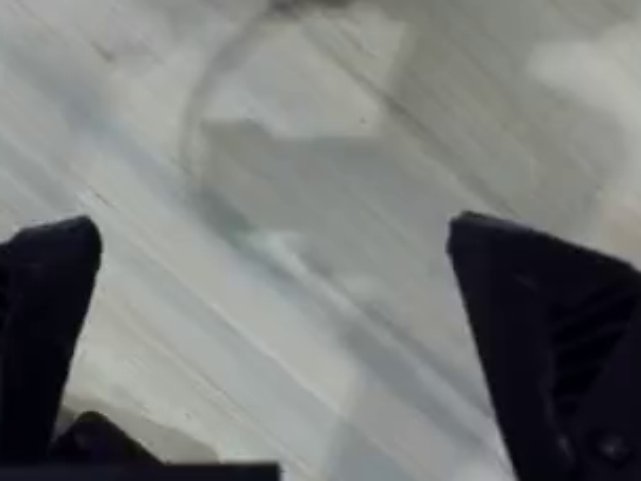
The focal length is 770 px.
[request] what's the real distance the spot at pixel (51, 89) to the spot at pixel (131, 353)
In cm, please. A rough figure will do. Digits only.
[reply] 15
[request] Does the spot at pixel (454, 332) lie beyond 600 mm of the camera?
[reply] Nope
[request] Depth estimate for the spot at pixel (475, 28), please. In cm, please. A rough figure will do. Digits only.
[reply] 37
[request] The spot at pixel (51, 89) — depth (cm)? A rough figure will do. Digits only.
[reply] 39
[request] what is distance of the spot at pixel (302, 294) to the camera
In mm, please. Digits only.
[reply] 424
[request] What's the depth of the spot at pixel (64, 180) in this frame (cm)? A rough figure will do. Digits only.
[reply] 41
